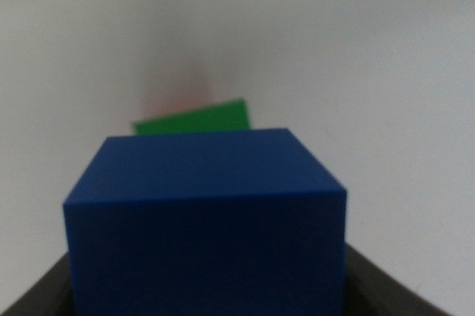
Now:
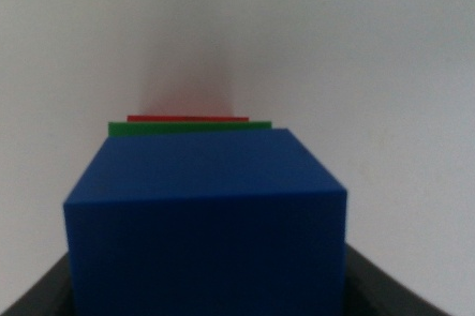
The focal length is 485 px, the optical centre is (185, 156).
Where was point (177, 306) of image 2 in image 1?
moved
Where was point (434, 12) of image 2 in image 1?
out of view
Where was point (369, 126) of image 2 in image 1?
[321, 95]
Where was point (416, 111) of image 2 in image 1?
[354, 75]
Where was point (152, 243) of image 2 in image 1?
moved
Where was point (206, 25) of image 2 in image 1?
[177, 44]
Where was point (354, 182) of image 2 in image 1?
[319, 141]
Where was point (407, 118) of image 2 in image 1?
[349, 82]
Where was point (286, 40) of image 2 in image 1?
[241, 42]
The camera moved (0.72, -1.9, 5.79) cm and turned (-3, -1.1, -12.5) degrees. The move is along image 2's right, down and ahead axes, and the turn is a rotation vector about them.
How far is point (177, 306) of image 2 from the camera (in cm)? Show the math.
Same point in image 1: it moved, so can't triangulate
Depth: about 9.8 cm
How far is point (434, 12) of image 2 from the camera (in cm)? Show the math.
Same point in image 1: out of view, so can't triangulate
Depth: about 23.9 cm
